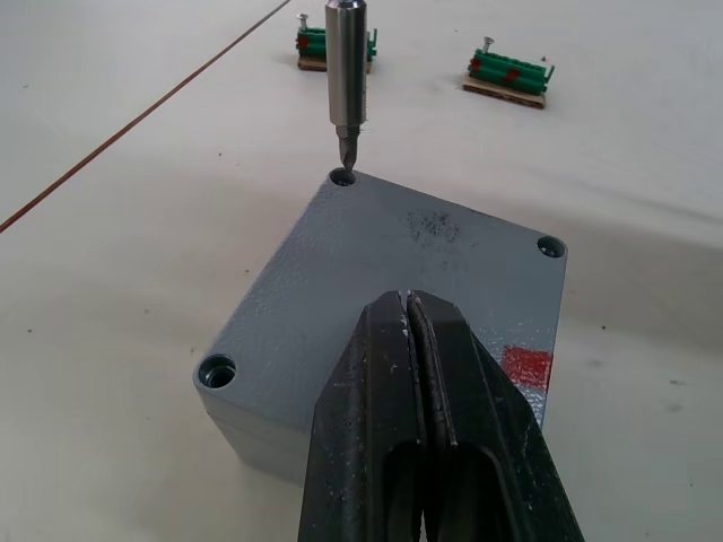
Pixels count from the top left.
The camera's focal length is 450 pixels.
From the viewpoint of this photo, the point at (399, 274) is 11.2 cm away.
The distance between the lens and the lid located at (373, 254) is 11.5 cm.
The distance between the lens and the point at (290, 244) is 11.5 cm.
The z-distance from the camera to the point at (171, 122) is 22.5 cm.
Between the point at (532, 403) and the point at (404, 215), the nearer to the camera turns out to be the point at (532, 403).
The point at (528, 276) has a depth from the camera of 11.5 cm.
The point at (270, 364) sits 9.4 cm from the camera.
